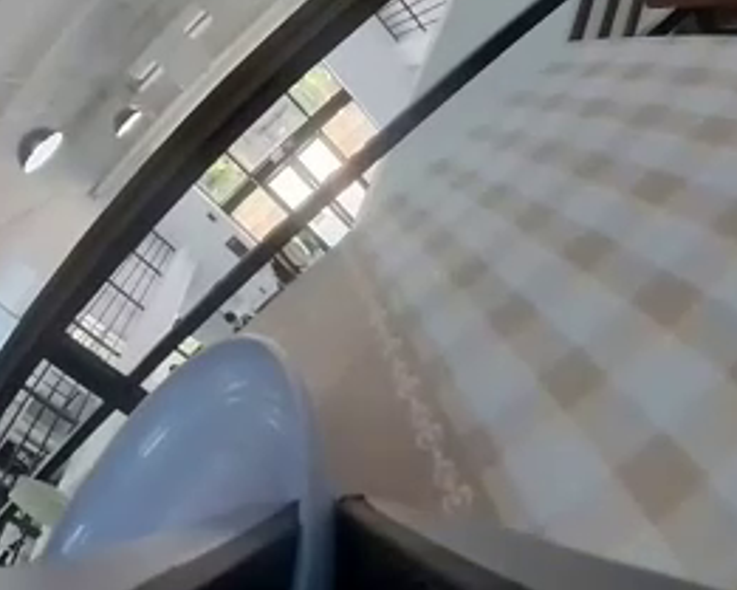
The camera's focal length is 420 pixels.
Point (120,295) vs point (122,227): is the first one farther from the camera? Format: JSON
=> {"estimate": true}
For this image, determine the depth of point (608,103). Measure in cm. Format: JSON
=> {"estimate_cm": 37.9}
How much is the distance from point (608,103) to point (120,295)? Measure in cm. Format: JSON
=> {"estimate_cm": 656.4}
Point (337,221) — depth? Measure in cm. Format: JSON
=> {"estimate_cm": 875.1}
